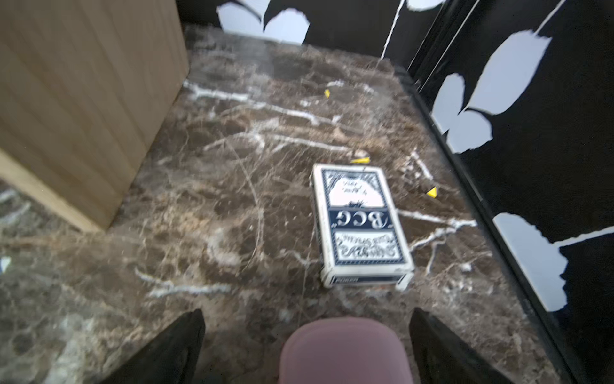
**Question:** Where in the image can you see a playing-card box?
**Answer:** (358, 225)

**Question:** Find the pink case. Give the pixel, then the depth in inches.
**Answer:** (346, 353), 5 in

